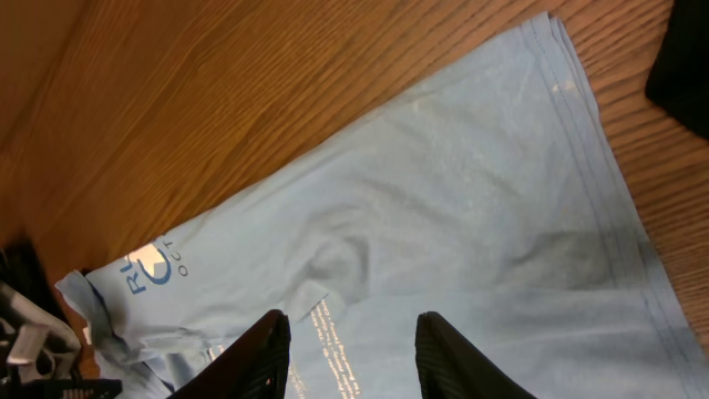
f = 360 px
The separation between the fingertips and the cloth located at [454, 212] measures 18.7 centimeters.
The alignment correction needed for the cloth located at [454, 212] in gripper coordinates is 7.5 centimeters right and 4.8 centimeters down.
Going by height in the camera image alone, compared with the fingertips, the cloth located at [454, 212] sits higher.
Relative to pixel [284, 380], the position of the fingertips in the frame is higher.
